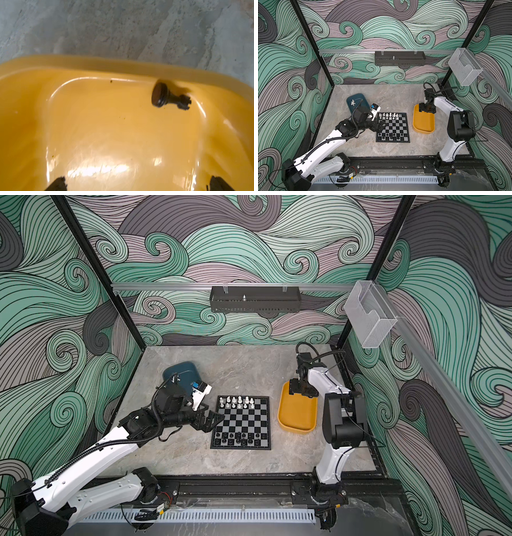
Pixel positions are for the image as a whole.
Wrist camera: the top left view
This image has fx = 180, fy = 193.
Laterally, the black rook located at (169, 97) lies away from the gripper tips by 26 mm to the right.
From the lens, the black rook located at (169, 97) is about 134 mm away.
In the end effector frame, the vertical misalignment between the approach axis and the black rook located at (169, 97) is 20 mm up.
